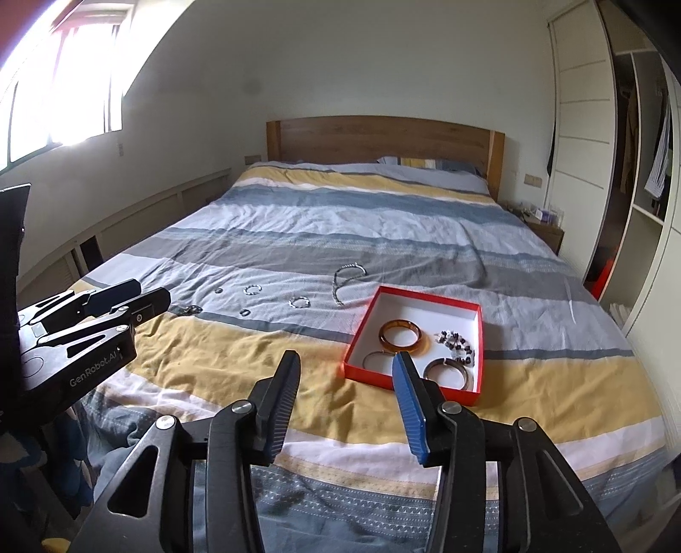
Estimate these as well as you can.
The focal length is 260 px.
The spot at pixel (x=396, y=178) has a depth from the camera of 1.54 m.
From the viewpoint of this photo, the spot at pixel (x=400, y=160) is 1.70 m away.
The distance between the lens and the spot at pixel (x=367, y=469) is 0.25 m.
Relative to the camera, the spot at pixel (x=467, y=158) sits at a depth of 1.62 m.
